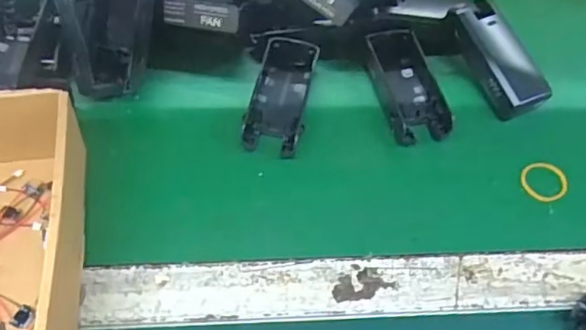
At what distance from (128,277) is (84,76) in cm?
16.0

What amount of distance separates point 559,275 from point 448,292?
83mm

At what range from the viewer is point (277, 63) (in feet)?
1.633

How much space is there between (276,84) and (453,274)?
0.210 metres

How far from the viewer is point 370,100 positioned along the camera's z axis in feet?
1.591

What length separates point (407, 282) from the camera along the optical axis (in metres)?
0.395

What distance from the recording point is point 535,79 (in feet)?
1.584

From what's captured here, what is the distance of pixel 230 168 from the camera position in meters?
0.451

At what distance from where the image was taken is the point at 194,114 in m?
0.470

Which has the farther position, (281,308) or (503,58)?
(503,58)

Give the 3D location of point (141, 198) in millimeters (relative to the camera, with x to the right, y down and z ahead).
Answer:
(-114, 25, 427)

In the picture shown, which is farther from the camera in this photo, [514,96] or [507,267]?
[514,96]

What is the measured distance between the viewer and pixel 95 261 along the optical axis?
1.287ft

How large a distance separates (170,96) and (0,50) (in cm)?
13.5

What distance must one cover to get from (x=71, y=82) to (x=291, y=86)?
0.178 metres

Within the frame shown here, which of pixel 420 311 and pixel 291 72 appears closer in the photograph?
pixel 420 311

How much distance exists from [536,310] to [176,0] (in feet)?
1.161

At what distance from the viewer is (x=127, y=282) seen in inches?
14.95

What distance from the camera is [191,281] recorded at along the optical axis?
384mm

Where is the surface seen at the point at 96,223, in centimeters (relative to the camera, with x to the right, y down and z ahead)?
(-14.0, 4.2, 40.5)

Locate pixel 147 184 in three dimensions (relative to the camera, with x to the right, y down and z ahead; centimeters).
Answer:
(-11.1, 1.5, 43.4)
